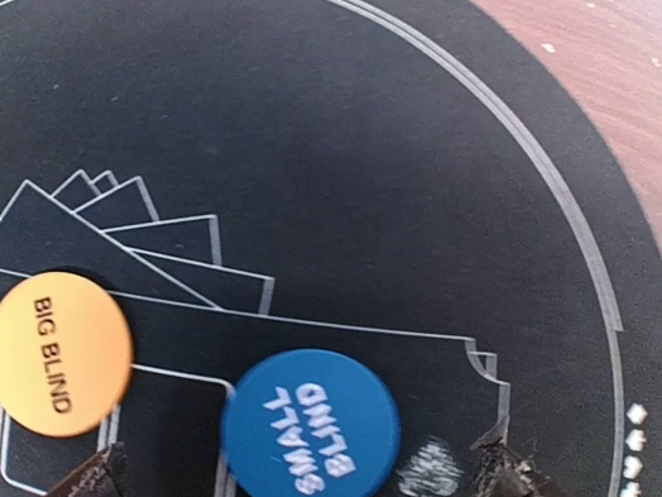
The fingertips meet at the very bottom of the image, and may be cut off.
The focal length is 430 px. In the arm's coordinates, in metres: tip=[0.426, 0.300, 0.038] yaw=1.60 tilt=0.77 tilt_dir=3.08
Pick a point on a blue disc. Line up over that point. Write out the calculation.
Blue disc: pixel (311, 421)
Where the gripper would land: (298, 464)
Offset right in the picture: about 0.003 m
Offset up in the picture: about 0.012 m
Picture right, in the arm's axes = (cos(yaw), sin(yaw)) = (cos(1.60), sin(1.60)) = (-0.029, 1.000)
Picture up, in the arm's axes = (-sin(yaw), cos(yaw)) = (-1.000, -0.029)
Move = offset right * picture right + offset up * picture up = 0.003 * (-0.029, 1.000) + 0.012 * (-1.000, -0.029) = (-0.012, 0.003) m
Goal = tip + move = (0.426, 0.300) + (-0.012, 0.003) = (0.414, 0.303) m
Distance to move = sqrt((-0.012)^2 + 0.003^2) = 0.012 m
Lined up to begin with (within 0.02 m)? 0.012 < 0.02, so yes
